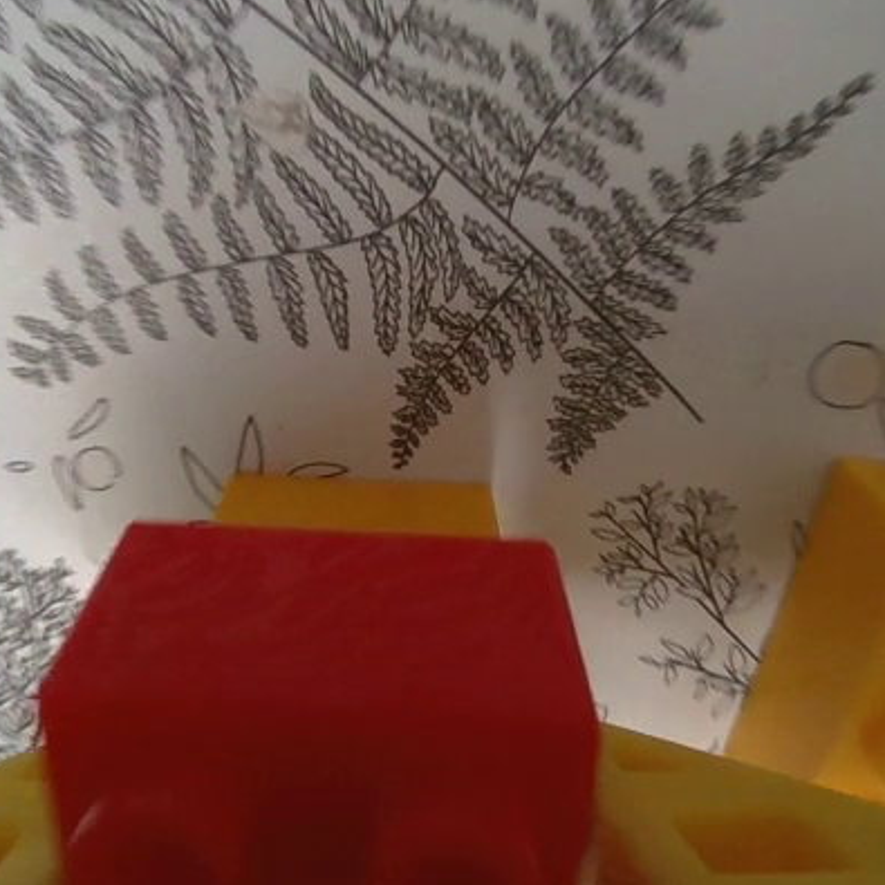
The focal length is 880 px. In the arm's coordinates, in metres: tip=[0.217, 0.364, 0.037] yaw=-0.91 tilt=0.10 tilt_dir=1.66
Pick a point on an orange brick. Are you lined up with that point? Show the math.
Orange brick: pixel (350, 500)
Going straight down, the gripper lands at: (358, 632)
Offset right in the image ≈ -0.001 m
Offset up in the image ≈ 0.022 m
Image right, in the arm's axes = (cos(yaw), sin(yaw)) = (cos(-0.91), sin(-0.91)) = (0.614, -0.790)
Image up, in the arm's axes = (-sin(yaw), cos(yaw)) = (0.790, 0.614)
Move = offset right * image right + offset up * image up = -0.001 * (0.614, -0.790) + 0.022 * (0.790, 0.614) = (0.017, 0.014) m
Goal = tip + move = (0.217, 0.364) + (0.017, 0.014) = (0.234, 0.378) m
Distance to move = sqrt(0.017^2 + 0.014^2) = 0.022 m
Lined up (within 0.02 m)? 0.022 >= 0.02, so no
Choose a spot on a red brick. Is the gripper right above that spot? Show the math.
Red brick: pixel (321, 724)
Going straight down, the gripper lands at: (358, 632)
Offset right in the image ≈ 0.001 m
Offset up in the image ≈ 0.027 m (measured in the arm's xy plane; from this camera angle, the point appears below the landing spot)
Image right, in the arm's axes = (cos(yaw), sin(yaw)) = (cos(-0.91), sin(-0.91)) = (0.614, -0.790)
Image up, in the arm's axes = (-sin(yaw), cos(yaw)) = (0.790, 0.614)
Move = offset right * image right + offset up * image up = 0.001 * (0.614, -0.790) + 0.027 * (0.790, 0.614) = (0.022, 0.016) m
Goal = tip + move = (0.217, 0.364) + (0.022, 0.016) = (0.239, 0.380) m
Distance to move = sqrt(0.022^2 + 0.016^2) = 0.027 m
Lined up (within 0.02 m)? 0.027 >= 0.02, so no
